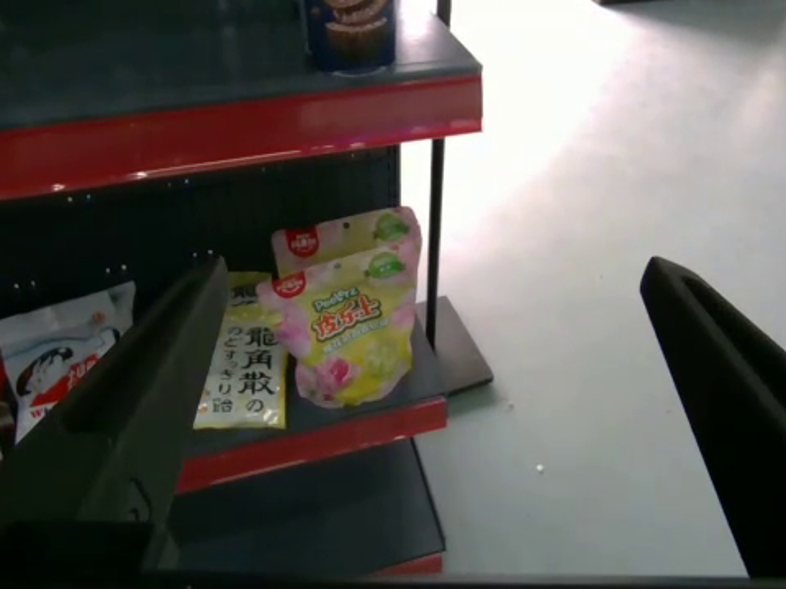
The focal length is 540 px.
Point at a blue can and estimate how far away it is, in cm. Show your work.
Location: (351, 25)
Edge pixels: (307, 36), (395, 36)
Size in pixels = 395 - 307 = 88 px
Real size ≈ 6.0 cm
Distance from the camera = focal length * real size / size in pixels = 540 * 6.0 / 88 = 36.8 cm
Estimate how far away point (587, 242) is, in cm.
179.1
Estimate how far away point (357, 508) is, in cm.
100.1
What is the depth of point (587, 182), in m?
2.017
